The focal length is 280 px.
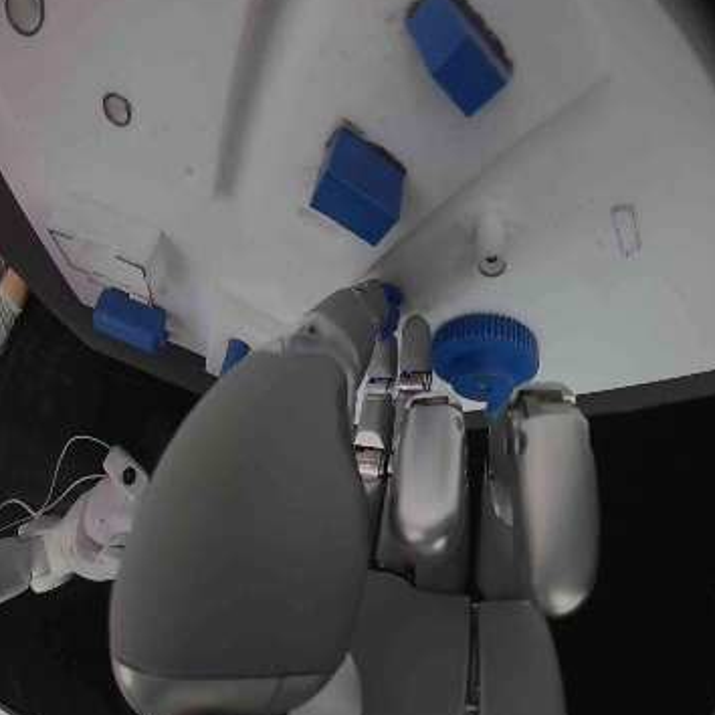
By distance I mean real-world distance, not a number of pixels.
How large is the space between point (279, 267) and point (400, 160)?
6.8 cm

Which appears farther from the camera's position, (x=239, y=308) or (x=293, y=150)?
(x=239, y=308)

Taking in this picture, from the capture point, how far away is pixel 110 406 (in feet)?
2.350

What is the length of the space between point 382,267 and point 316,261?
2.8cm

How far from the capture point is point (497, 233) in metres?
0.078

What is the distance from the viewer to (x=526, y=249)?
89mm

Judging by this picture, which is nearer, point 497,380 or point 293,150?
point 293,150

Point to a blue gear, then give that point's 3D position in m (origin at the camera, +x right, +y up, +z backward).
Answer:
(481, 350), at (0.061, 0.004, -0.129)

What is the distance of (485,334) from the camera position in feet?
0.399

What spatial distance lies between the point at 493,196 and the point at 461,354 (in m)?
0.073

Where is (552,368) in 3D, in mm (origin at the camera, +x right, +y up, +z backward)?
(116, -1, -142)

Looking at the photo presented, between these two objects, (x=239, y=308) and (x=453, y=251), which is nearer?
(x=453, y=251)

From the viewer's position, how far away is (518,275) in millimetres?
100

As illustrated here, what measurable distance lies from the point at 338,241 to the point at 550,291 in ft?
0.289

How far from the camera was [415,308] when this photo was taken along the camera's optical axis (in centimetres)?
13.4

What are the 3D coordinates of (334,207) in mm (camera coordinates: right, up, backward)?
(-5, 31, -67)

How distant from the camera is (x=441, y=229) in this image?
0.093 m

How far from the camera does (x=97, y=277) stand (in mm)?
129
